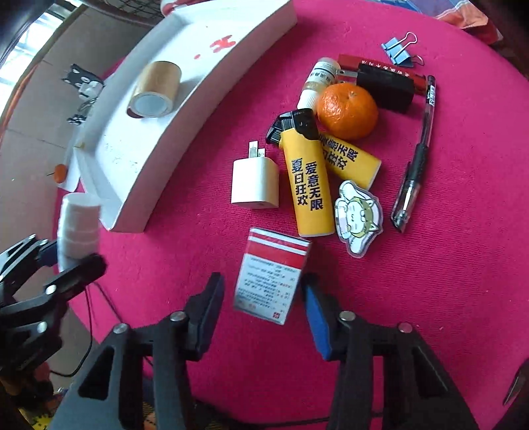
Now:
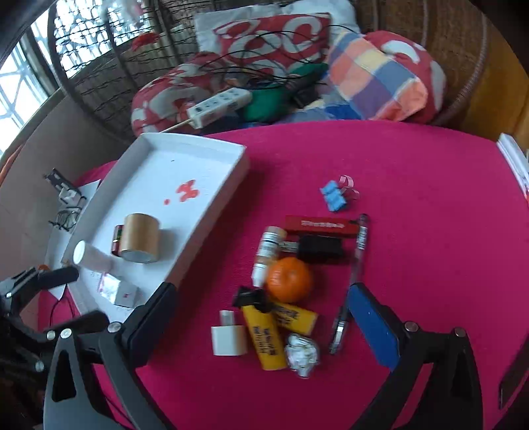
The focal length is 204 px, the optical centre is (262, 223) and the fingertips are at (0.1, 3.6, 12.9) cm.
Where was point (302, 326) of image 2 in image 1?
[361, 173]
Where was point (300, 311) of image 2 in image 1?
[358, 151]
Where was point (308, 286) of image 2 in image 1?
[373, 118]
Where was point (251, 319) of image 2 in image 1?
[291, 149]
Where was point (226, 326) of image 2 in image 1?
[254, 158]
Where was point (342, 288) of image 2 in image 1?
[410, 142]
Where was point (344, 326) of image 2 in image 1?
[413, 188]
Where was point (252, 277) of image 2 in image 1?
[296, 105]
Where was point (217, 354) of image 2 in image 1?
[235, 201]
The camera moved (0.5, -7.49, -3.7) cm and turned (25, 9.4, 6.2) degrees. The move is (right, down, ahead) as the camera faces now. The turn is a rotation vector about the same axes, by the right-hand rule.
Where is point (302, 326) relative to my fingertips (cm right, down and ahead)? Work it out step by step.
Match in image 1: (361, 173)
Lens distortion: too large to triangulate
Depth by eye: about 16.1 cm
Right of the camera: about 3.6 cm
Down from the camera: about 9.1 cm
Offset = (right, down, depth) - fingertips = (3.6, 9.1, 16.1) - (0.1, 3.6, 12.9) = (3.5, 5.5, 3.2) cm
Would closing now pinch that exact spot? no
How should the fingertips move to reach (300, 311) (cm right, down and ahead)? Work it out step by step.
Match in image 1: (358, 151)
Lens distortion: too large to triangulate
Depth by eye: about 16.7 cm
Right of the camera: about 3.3 cm
Down from the camera: about 7.8 cm
Offset = (right, down, depth) - fingertips = (3.3, 7.8, 16.7) - (0.1, 3.6, 12.9) = (3.2, 4.2, 3.8) cm
Would closing now pinch that exact spot? no
